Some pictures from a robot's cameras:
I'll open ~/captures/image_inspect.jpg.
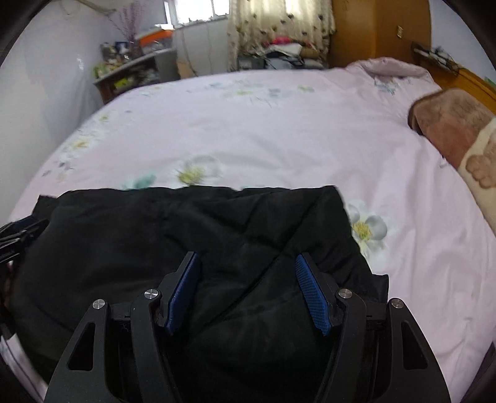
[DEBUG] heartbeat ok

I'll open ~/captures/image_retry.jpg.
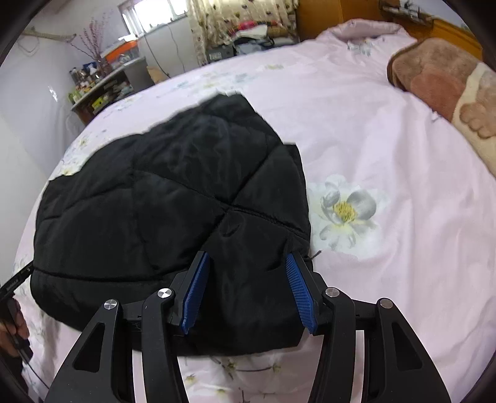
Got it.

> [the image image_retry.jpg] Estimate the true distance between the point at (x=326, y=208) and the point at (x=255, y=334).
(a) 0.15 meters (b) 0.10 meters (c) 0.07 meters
(a) 0.15 meters
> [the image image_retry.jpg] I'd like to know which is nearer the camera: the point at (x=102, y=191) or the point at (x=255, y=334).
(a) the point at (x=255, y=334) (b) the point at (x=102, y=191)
(a) the point at (x=255, y=334)
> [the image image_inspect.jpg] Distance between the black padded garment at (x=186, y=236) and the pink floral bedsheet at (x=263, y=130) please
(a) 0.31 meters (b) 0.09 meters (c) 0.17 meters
(a) 0.31 meters
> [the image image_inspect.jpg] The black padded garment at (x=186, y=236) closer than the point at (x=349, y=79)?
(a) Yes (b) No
(a) Yes
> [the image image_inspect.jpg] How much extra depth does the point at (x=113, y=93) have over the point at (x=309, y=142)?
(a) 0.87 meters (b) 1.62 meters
(a) 0.87 meters
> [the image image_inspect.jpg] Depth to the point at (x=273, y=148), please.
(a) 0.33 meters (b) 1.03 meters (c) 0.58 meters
(a) 0.33 meters
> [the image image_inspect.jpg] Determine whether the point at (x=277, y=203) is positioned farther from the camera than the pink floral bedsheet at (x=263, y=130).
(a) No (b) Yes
(a) No
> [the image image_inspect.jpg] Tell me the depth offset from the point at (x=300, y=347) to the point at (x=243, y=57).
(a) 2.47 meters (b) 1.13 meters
(b) 1.13 meters
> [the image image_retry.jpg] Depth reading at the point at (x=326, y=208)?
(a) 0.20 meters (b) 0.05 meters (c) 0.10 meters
(a) 0.20 meters
